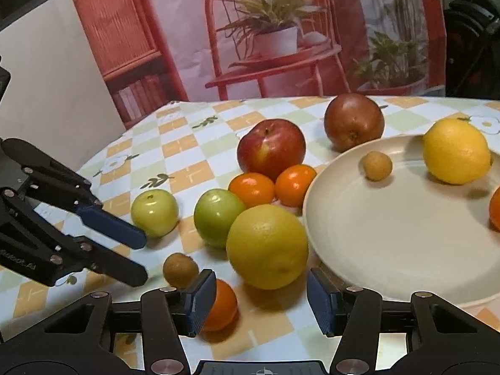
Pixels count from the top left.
**Question:** In a largest-first ranking, would it be wrong to place the red apple ahead of the small brownish fruit located at x=377, y=166?
a: no
b: yes
**Answer:** a

**Question:** If a label said the red apple is shorter than the small brownish fruit located at x=377, y=166, would the label be inaccurate?
a: yes
b: no
**Answer:** a

**Question:** If the small brownish fruit located at x=377, y=166 were nudged slightly to the left in the image, would the gap between it and the red apple in the photo shrink?
a: no
b: yes
**Answer:** b

**Question:** Consider two statements: the red apple is to the right of the small brownish fruit located at x=377, y=166, and the red apple is to the left of the small brownish fruit located at x=377, y=166. Which statement holds, the second claim or the first claim?
a: the first claim
b: the second claim
**Answer:** b

